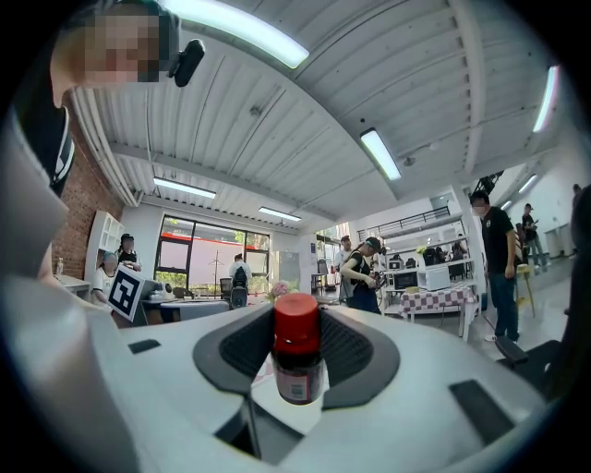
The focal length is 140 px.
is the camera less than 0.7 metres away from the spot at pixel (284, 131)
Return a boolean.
False
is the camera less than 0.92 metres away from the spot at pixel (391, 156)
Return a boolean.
False
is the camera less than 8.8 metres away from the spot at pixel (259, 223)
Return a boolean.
True
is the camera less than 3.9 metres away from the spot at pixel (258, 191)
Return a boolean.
True
